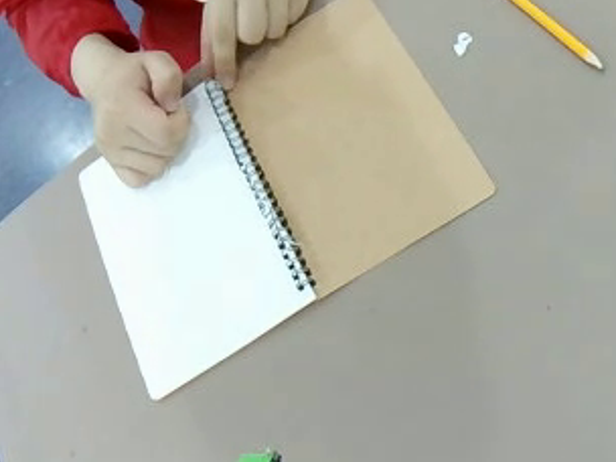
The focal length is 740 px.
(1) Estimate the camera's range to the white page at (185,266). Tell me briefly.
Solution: Looking through the camera, the white page at (185,266) is about 52.8 centimeters away.
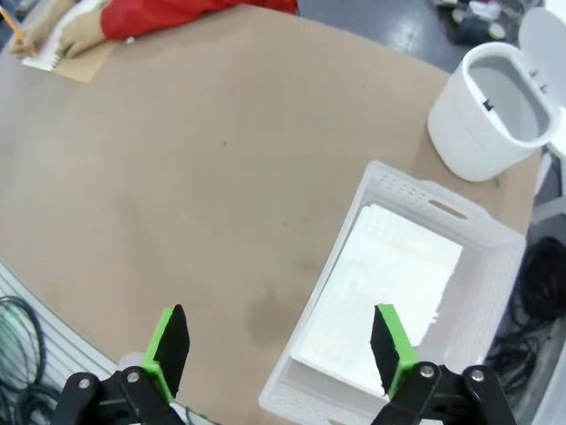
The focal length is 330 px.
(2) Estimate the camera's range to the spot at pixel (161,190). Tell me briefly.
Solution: Looking through the camera, the spot at pixel (161,190) is about 43.4 centimeters away.
